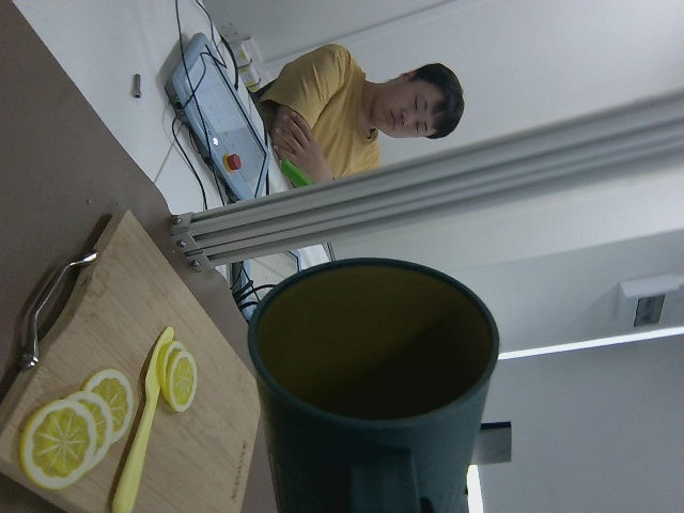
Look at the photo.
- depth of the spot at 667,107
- 437 millimeters
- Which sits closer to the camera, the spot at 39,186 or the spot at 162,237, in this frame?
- the spot at 39,186
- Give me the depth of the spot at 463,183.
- 489 millimeters
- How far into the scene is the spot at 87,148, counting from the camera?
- 456 millimeters
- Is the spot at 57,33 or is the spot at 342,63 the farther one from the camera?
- the spot at 342,63
